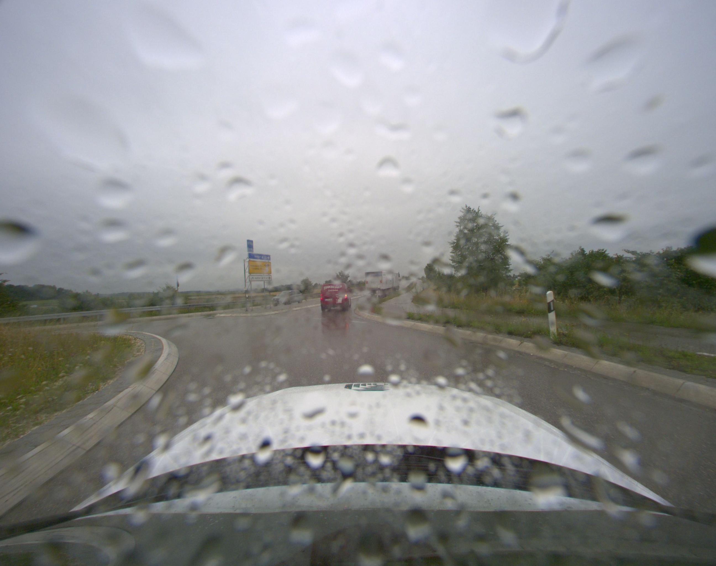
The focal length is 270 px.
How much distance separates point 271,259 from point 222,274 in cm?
392

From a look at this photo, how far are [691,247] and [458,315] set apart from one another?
448 inches

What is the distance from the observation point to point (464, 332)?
7.47 m

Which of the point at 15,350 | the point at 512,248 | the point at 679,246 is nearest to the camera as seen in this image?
the point at 15,350

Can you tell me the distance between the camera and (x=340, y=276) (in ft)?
206

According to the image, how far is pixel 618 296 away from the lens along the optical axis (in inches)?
408

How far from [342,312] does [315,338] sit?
955 cm

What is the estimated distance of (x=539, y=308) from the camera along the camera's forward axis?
992cm

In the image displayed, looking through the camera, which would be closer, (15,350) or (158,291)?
(15,350)

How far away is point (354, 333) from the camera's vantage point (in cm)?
856

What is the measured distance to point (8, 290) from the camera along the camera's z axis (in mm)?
22854

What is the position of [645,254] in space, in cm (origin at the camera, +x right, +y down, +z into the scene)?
(1174, -108, 1111)

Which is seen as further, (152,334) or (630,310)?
(152,334)

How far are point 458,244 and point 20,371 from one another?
18241 millimetres

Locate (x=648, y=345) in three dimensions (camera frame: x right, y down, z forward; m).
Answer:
(4.94, 1.09, 4.64)

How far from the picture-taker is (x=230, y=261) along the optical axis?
761 inches

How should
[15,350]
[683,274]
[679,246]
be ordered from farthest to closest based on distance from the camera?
[679,246] → [683,274] → [15,350]

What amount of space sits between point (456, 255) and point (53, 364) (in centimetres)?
1745

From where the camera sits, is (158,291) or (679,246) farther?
(158,291)

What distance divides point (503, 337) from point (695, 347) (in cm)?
295

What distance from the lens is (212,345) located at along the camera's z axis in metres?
7.48

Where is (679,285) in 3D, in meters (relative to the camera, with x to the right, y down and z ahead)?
(11.70, 0.16, 9.89)

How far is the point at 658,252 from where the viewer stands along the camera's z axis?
38.2ft
